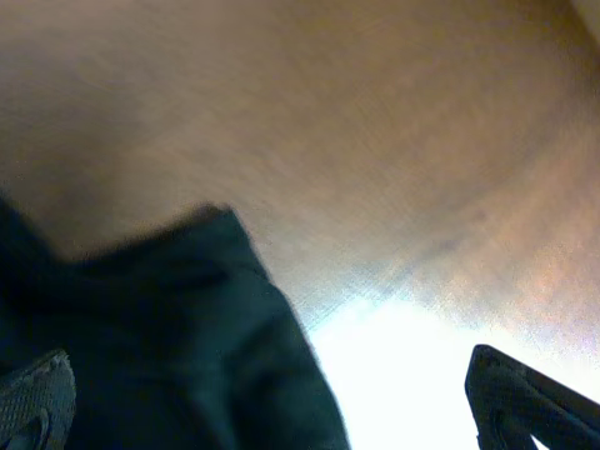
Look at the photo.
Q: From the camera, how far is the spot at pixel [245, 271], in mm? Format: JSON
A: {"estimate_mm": 208}
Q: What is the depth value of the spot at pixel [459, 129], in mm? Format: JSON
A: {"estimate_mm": 379}
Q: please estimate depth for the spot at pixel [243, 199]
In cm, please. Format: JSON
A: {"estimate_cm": 26.1}
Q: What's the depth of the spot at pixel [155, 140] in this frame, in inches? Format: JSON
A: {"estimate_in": 9.6}
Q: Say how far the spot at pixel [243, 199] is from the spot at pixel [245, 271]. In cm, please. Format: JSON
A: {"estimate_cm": 6.7}
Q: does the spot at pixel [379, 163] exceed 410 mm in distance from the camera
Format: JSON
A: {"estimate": false}
